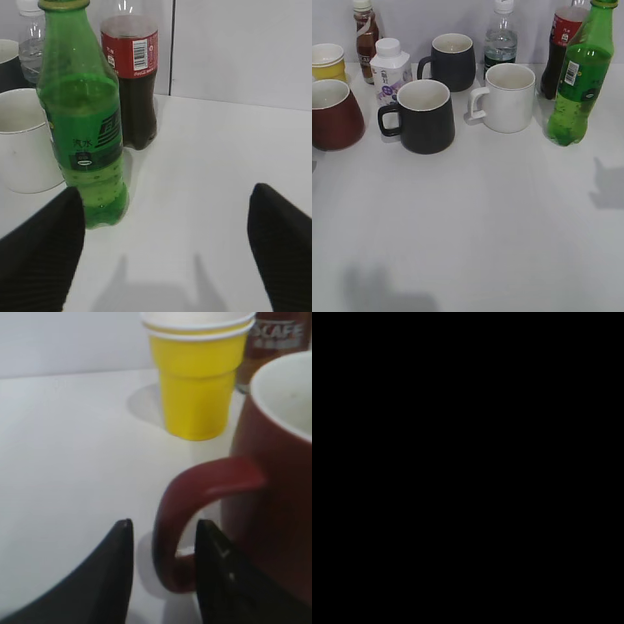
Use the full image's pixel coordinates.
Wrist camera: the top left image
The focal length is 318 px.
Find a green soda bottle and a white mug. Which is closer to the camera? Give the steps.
Green soda bottle: at (82, 130), depth ≈ 20.9 cm
White mug: at (17, 139), depth ≈ 28.2 cm
Comparison: 20.9 < 28.2
Answer: green soda bottle
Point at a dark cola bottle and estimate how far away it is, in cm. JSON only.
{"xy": [133, 78], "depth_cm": 31.9}
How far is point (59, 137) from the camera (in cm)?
21.4
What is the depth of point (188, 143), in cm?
39.0
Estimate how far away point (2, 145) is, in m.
0.29
